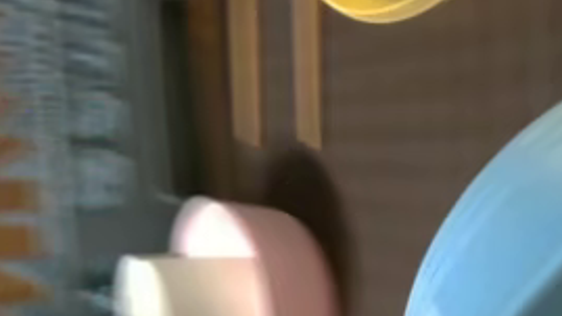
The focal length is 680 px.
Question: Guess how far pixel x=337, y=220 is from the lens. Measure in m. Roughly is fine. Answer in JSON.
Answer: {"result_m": 0.34}

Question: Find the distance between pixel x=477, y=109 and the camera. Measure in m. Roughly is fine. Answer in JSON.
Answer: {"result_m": 0.25}

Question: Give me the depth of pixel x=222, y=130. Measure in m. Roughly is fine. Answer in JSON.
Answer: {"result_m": 0.46}

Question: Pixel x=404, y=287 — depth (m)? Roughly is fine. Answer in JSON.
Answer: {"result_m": 0.30}

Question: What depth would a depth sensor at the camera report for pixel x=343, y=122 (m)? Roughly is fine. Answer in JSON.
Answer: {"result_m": 0.33}

